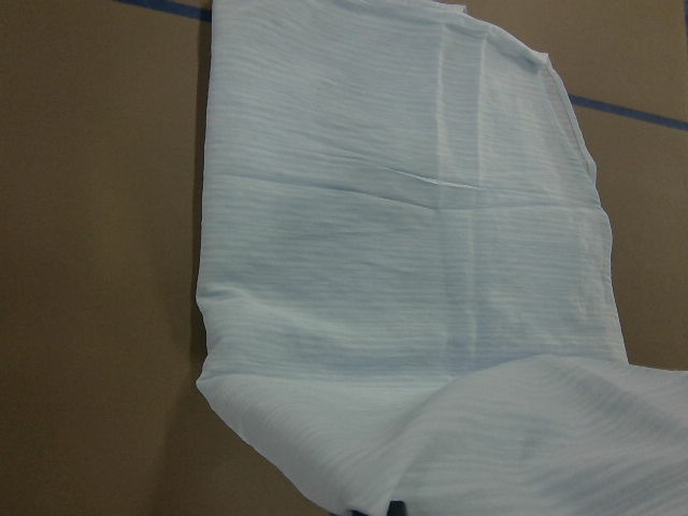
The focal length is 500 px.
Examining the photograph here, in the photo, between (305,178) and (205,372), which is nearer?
(205,372)

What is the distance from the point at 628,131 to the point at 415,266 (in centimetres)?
28.5

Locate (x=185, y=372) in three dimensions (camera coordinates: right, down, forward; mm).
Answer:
(-108, 76, 341)

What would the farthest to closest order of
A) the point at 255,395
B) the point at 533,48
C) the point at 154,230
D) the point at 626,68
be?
the point at 626,68, the point at 533,48, the point at 154,230, the point at 255,395

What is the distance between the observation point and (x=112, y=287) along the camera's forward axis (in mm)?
333

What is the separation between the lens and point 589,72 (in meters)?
0.500

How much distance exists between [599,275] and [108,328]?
415 mm

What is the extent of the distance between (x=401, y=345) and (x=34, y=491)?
10.20 inches

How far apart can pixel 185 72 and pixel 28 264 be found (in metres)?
0.173

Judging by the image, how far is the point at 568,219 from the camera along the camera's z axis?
0.460 metres

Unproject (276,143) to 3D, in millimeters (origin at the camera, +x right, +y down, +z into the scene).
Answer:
(-51, -89, 380)

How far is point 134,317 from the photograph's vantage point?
1.101ft

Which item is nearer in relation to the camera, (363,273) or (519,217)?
(363,273)

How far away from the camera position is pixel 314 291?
14.63 inches

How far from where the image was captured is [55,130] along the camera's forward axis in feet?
1.105

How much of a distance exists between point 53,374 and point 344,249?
21.2cm

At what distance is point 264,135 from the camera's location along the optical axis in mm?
378

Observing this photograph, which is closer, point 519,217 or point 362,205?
point 362,205

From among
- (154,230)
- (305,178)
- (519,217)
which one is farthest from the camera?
(519,217)

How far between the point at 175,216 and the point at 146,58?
119mm

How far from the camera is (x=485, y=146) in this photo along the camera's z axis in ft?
1.449

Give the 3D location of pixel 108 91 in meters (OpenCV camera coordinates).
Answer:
(-0.166, -0.119, 0.351)

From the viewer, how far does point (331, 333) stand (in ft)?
1.211
